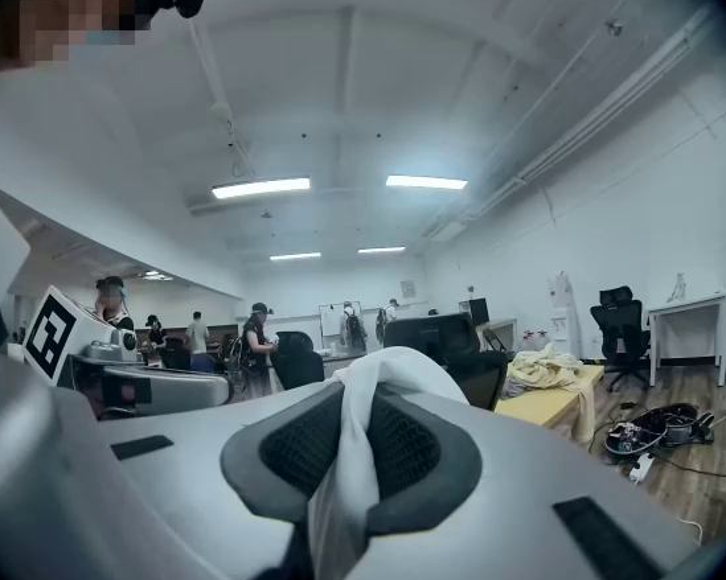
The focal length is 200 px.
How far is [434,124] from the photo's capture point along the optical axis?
2510 mm

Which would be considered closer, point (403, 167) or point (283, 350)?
point (283, 350)

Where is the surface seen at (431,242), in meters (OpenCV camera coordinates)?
(2.199, -1.518, 6.120)

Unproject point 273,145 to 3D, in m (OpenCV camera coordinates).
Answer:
(-1.377, -2.241, 2.527)

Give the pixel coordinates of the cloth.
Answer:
[344, 482]

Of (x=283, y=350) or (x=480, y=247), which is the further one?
(x=480, y=247)

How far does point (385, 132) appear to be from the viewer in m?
2.638

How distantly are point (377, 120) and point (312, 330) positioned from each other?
5500 millimetres

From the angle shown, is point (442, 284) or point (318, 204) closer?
point (318, 204)

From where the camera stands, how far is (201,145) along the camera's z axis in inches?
80.83

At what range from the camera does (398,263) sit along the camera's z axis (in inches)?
255.92

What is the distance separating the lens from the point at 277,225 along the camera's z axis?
4536 mm

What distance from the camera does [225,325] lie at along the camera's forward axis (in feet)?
17.583

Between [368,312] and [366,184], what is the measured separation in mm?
3751

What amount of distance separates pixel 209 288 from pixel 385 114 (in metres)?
4.981

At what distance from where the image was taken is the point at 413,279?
649.5cm

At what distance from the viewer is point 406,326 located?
777 millimetres

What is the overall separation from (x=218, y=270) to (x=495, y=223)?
257.71 inches
